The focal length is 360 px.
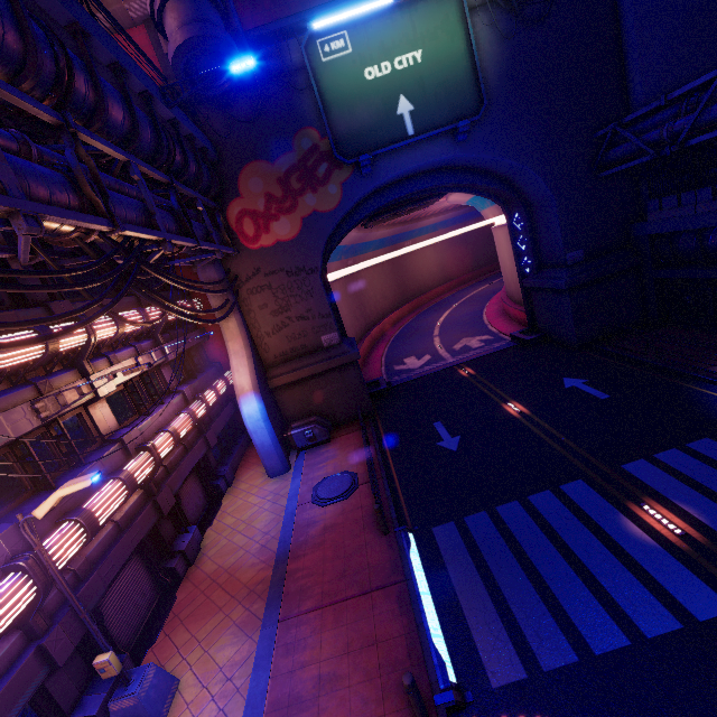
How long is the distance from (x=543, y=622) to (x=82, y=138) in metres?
15.0

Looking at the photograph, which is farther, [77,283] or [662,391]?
[662,391]

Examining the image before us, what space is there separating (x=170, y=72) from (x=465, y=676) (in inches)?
1045

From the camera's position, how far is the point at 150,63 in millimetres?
12445

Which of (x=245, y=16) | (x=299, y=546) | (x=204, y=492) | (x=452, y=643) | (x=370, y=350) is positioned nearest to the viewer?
(x=452, y=643)

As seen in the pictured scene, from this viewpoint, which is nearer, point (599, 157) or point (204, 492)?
point (204, 492)

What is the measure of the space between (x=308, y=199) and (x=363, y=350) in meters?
17.2

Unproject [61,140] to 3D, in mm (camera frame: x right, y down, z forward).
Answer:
(-7026, -5147, 8469)

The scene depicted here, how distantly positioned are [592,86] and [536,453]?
18.5 meters

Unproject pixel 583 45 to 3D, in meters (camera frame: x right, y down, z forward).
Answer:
(10.96, -15.29, 17.50)

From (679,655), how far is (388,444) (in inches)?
463

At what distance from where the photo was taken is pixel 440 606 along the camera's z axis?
8953 mm

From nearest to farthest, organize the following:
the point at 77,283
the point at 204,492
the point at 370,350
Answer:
the point at 77,283 < the point at 204,492 < the point at 370,350

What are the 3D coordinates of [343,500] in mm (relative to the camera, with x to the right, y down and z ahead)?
(-591, 5541, 14016)

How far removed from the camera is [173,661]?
9.70m

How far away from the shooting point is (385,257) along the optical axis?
155 ft

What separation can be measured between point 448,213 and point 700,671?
5289cm

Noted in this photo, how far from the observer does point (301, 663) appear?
8.52 meters

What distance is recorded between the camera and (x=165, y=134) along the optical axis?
11.9 meters

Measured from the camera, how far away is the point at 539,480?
11.9 metres

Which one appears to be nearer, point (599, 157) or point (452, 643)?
point (452, 643)

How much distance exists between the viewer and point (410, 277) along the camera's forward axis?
50.8 meters

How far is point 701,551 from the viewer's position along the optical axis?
8.20 metres
